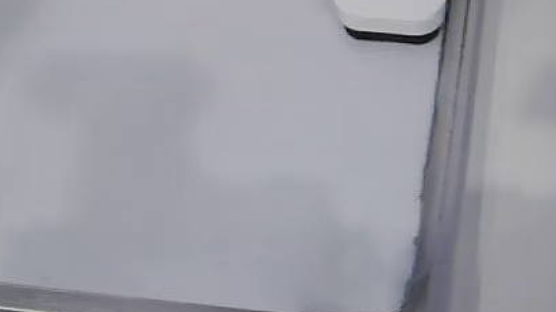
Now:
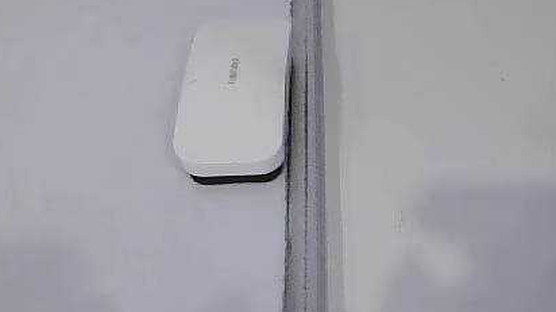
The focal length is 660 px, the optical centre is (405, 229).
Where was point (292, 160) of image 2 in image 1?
[450, 22]
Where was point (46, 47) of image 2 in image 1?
out of view
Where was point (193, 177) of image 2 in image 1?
[347, 29]
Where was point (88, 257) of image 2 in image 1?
[240, 99]
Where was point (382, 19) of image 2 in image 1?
out of view
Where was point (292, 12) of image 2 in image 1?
out of view
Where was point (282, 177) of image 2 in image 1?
[438, 40]
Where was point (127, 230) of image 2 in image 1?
[278, 76]
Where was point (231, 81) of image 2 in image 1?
out of view
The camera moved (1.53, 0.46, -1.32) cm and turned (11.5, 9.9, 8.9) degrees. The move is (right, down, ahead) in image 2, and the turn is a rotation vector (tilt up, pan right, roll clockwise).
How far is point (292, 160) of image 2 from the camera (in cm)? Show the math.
Match in image 1: (450, 22)
Lens distortion: small
Corrected for the turn = (450, 22) rotated by (-11.5, -9.9, -8.9) degrees = (315, 164)
Disparity in x = 315 - 292 = 23 px
Pixels from centre = 315 - 405 = -90 px
Depth = (focal length × move right - pixels from centre × move ahead) / disparity = (660 × 1.53 - (-90) × (-1.32)) / 23 = (1009.8 - 118.8) / 23 = 891 / 23 = 38.7 cm
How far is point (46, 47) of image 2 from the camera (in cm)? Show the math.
Match in image 1: out of view, so can't triangulate
Depth ≈ 45.5 cm
